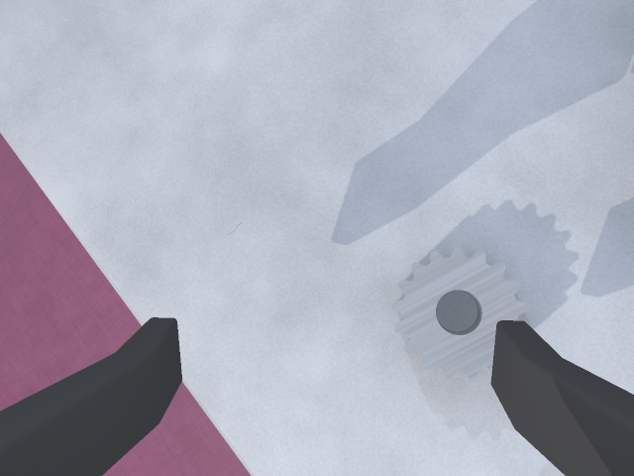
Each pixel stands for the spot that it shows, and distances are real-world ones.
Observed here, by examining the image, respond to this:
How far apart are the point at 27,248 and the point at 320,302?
1.32m

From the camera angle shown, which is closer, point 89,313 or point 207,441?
point 207,441

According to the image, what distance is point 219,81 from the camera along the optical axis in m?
0.20

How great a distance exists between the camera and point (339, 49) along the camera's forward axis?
0.616 ft

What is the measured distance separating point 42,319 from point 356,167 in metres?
1.29

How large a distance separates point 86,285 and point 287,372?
119.5 cm

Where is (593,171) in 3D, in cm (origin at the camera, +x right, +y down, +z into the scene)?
(8.7, -2.1, 16.5)

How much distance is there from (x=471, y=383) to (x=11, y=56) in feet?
0.72

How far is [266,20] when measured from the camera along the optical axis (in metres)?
0.20

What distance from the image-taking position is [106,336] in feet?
4.00

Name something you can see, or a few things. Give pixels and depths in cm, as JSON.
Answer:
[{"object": "gear", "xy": [426, 298], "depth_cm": 15.7}]

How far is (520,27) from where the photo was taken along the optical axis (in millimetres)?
175

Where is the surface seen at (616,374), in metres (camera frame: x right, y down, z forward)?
(0.090, 0.041, 0.158)

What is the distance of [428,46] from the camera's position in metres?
0.18

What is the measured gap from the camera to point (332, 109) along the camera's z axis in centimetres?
18.6

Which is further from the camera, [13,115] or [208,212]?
[13,115]

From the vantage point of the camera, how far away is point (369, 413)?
0.17 metres
